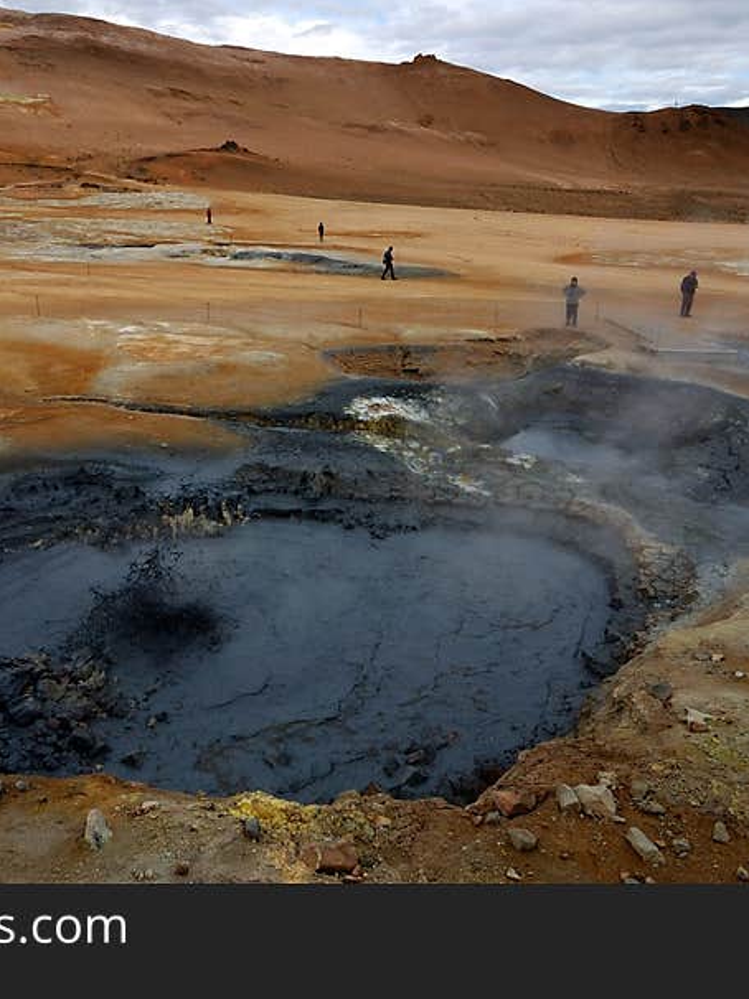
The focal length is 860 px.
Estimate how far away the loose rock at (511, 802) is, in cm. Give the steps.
Edges: (492, 804), (538, 801)
Real size ≈ 27.4 cm
Size in the image = √((538 − 492)² + (804 − 801)²) = 46 px
Depth = focal length × real size / size in the image = 860 × 27.4 / 46 = 512.3 cm
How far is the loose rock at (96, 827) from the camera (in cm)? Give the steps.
Edges: (96, 808), (96, 850)
Real size ≈ 23.0 cm
Size in the image = 850 − 808 = 42 px
Depth = focal length × real size / size in the image = 860 × 23.0 / 42 = 471.0 cm
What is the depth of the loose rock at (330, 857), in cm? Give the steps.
Edges: (300, 856), (360, 859)
Real size ≈ 31.7 cm
Size in the image = √((360 − 300)² + (859 − 856)²) = 60 px
Depth = focal length × real size / size in the image = 860 × 31.7 / 60 = 454.4 cm
